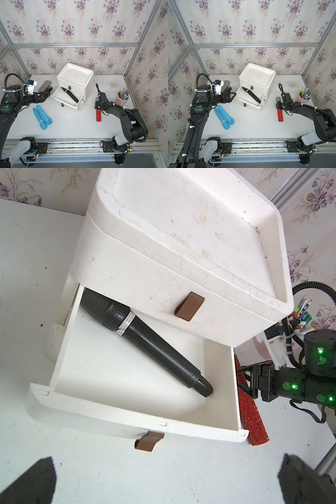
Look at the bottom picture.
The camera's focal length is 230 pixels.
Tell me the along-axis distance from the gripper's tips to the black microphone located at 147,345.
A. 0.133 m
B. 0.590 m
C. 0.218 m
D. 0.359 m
C. 0.218 m
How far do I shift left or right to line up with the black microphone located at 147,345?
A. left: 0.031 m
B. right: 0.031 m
A. left: 0.031 m
